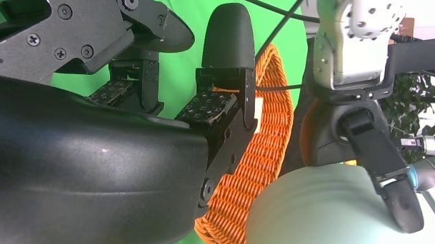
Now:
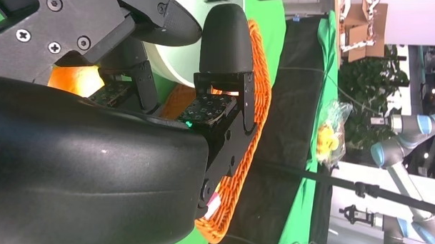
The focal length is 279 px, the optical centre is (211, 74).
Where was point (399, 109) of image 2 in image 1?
[433, 127]
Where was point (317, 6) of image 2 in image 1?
hidden
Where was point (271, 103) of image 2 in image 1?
[295, 122]
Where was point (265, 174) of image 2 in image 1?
hidden
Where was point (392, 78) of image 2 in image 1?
[423, 93]
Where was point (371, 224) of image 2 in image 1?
out of view
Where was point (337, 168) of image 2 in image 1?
hidden
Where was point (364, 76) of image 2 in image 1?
[393, 92]
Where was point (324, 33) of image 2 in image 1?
hidden
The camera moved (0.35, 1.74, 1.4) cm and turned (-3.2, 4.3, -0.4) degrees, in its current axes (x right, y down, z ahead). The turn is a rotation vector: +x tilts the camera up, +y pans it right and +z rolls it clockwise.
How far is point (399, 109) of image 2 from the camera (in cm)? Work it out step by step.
Match in image 1: (433, 127)
Lens distortion: small
Corrected for the turn = (433, 127) rotated by (3.2, -4.3, 0.4) degrees = (399, 110)
Disparity in y = 110 − 109 = 1 px, too small to triangulate
Depth by eye ≈ 395.8 cm
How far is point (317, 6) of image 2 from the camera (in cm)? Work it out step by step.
Match in image 1: hidden, so can't triangulate
Depth by eye ≈ 217.0 cm
